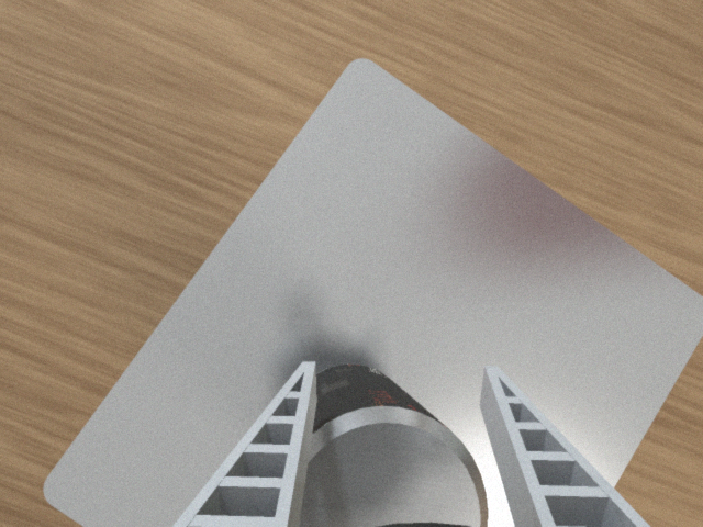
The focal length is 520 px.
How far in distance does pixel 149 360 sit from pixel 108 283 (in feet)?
0.15

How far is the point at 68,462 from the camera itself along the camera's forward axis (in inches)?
10.29

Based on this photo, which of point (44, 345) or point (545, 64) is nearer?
point (44, 345)

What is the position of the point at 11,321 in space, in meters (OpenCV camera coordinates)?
(-0.172, 0.029, 0.264)

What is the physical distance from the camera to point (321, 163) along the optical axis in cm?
28.5

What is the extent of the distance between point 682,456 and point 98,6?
1.328 feet

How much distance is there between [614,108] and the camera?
30.4 centimetres

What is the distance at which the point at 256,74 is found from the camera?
0.938ft

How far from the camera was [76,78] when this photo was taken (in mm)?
277

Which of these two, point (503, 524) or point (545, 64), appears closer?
point (503, 524)

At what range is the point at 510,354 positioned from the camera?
28.7 cm

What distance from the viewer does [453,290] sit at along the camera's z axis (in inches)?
11.28

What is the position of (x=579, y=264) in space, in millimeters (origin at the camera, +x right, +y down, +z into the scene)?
(128, 0, 294)

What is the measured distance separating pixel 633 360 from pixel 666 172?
0.11 metres

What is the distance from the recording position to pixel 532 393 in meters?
0.29

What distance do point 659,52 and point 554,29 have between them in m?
0.07

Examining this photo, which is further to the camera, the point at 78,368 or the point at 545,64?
the point at 545,64
